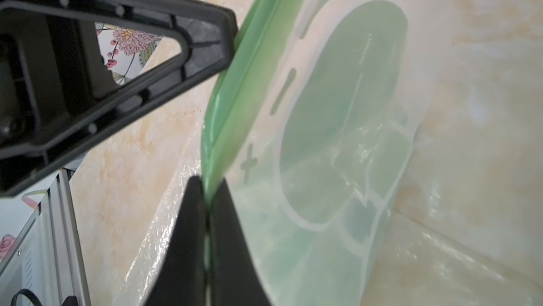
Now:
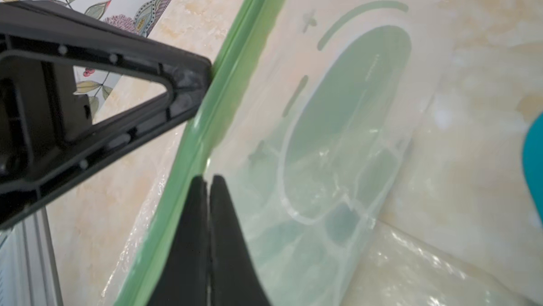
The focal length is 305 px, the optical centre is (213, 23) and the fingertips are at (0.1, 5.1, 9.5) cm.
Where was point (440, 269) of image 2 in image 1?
[475, 271]
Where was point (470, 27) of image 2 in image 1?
[511, 17]
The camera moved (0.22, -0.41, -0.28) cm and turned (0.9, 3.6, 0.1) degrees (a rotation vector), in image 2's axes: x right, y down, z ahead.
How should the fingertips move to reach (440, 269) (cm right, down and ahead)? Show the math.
Match in image 1: (475, 271)
Lens distortion: small
Without the rotation = (475, 271) rotated by (-0.9, -3.6, -0.1) degrees = (447, 266)
Disparity in x = 447 − 440 = 7 px, too small to triangulate
Depth ≈ 20.0 cm
Right of the camera ≈ 14.9 cm
Down from the camera ≈ 15.0 cm
Offset = (right, down, depth) − fingertips = (14.9, 15.0, 20.0) − (0.1, 5.1, 9.5) = (14.8, 9.9, 10.5) cm
Is that point where the fingertips would close? no
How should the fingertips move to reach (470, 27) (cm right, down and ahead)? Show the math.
Match in image 1: (511, 17)
Lens distortion: small
Without the rotation = (511, 17) rotated by (-0.9, -3.6, -0.1) degrees = (476, 22)
Disparity in x = 476 − 470 = 6 px, too small to triangulate
Depth ≈ 25.1 cm
Right of the camera = (x − centre x) × depth ÷ focal length = (470 − 213) × 25.1 ÷ 305 = 21.1 cm
Down from the camera = (y − centre y) × depth ÷ focal length = (27 − 23) × 25.1 ÷ 305 = 0.3 cm
Offset = (right, down, depth) − fingertips = (21.1, 0.3, 25.1) − (0.1, 5.1, 9.5) = (21.0, -4.8, 15.6) cm
Is that point where the fingertips would close? no
